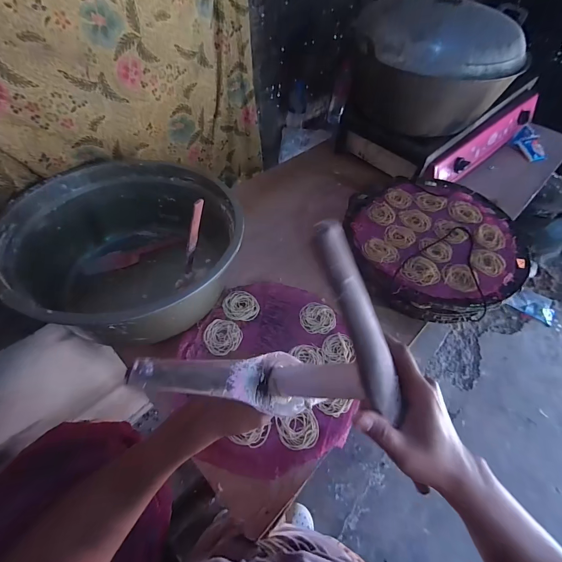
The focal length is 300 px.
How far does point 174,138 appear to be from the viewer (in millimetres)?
779

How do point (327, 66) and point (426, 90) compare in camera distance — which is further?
point (327, 66)

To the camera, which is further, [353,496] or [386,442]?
[353,496]

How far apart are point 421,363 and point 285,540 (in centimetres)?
145.8

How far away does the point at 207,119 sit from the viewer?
81.4cm

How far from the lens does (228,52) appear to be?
0.781 metres

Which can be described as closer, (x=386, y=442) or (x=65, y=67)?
(x=386, y=442)

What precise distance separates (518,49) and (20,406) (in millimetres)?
1642

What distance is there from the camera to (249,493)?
463 millimetres

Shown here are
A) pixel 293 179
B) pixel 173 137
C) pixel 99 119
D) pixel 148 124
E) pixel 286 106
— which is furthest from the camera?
pixel 286 106

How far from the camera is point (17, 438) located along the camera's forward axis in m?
0.935

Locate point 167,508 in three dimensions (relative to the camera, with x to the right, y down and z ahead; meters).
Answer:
(-0.273, 0.548, 0.731)

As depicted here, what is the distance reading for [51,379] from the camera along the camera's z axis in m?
0.923

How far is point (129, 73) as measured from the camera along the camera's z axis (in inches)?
23.99

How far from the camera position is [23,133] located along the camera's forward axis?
534 millimetres

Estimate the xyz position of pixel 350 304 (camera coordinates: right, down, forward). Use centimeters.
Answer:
(5.1, 1.7, 22.3)

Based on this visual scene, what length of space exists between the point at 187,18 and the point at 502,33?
72.3 centimetres

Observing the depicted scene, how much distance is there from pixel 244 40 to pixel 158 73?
0.898 ft

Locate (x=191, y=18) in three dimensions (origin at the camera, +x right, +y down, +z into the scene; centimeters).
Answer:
(-18.7, -54.6, 63.3)

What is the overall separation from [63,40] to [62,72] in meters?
0.049

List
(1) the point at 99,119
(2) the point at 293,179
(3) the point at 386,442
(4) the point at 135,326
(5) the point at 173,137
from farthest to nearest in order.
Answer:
(2) the point at 293,179 → (5) the point at 173,137 → (1) the point at 99,119 → (4) the point at 135,326 → (3) the point at 386,442

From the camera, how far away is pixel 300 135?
1178 millimetres

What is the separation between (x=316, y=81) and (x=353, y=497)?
169.1 cm
